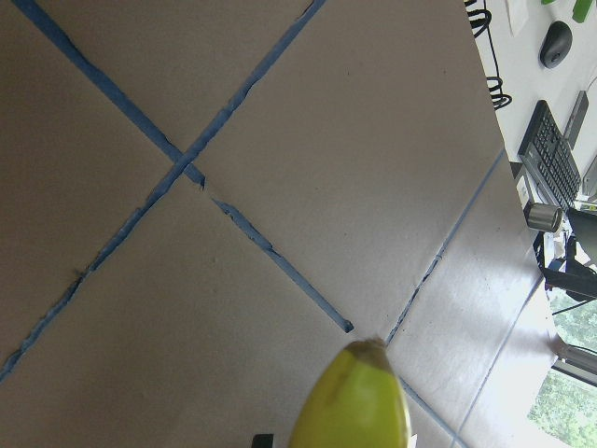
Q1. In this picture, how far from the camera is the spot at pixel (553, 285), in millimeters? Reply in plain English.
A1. The camera sees the spot at pixel (553, 285) at a depth of 1097mm.

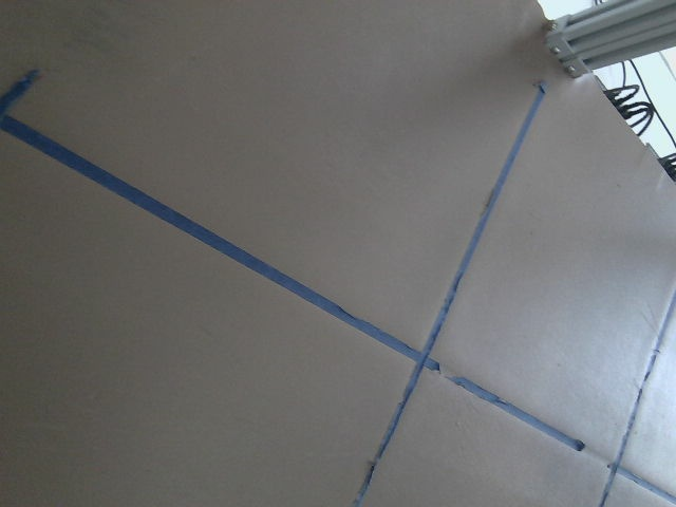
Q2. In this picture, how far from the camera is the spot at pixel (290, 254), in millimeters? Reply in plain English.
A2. The camera sees the spot at pixel (290, 254) at a depth of 409mm.

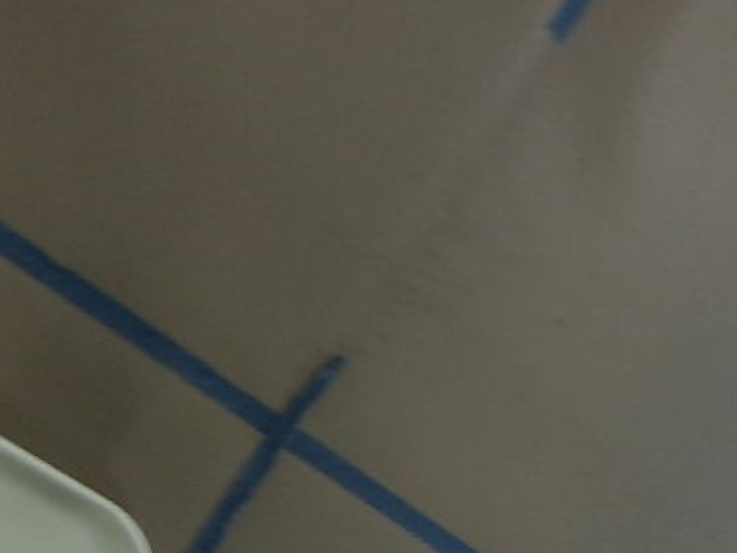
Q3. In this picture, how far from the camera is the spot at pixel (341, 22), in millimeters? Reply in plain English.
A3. The camera sees the spot at pixel (341, 22) at a depth of 355mm.

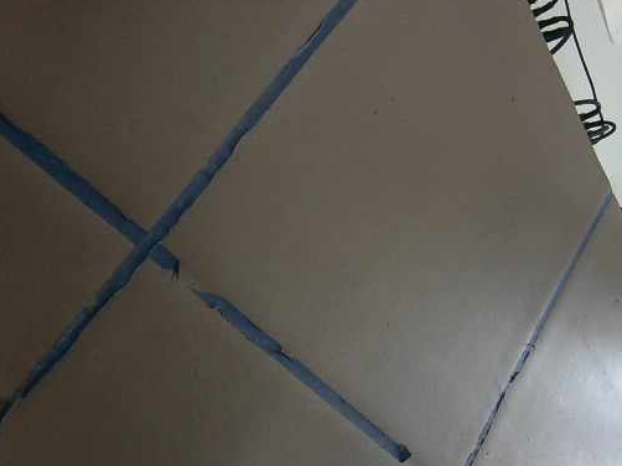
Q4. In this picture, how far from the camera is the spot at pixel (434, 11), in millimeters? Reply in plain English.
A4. The camera sees the spot at pixel (434, 11) at a depth of 461mm.

